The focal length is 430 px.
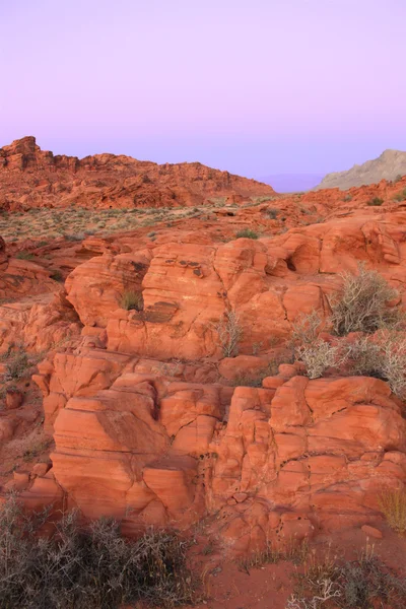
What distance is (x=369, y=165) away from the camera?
6700 cm

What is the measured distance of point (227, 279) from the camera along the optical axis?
319 inches

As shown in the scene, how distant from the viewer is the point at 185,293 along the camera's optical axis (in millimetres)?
8266

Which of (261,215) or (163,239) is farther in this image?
(261,215)

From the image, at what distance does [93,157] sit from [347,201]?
5555 centimetres

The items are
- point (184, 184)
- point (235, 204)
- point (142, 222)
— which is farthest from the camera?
point (184, 184)

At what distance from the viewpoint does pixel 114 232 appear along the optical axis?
23969 millimetres

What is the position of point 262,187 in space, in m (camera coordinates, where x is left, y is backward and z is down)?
(-9.12, -65.81, -18.00)

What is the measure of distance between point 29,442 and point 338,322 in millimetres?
5519

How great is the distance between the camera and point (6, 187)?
5603 centimetres

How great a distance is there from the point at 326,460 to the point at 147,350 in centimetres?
395

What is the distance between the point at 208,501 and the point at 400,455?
2283mm

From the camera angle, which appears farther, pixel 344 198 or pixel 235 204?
pixel 235 204

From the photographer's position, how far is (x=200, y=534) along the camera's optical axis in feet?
16.0

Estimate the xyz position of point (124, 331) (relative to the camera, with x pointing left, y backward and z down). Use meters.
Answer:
(1.47, -8.01, 0.50)

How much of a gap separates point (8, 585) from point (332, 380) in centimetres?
406

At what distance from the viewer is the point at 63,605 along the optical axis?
4051 mm

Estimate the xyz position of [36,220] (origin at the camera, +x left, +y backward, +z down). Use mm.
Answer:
(12636, -32438, -6337)

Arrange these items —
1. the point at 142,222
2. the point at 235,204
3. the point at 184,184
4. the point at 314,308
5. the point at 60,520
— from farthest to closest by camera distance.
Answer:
the point at 184,184
the point at 235,204
the point at 142,222
the point at 314,308
the point at 60,520

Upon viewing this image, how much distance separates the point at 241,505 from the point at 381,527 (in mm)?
1503

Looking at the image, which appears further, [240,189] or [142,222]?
[240,189]

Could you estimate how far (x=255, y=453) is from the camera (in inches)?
201

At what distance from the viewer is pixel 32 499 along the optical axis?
519 centimetres
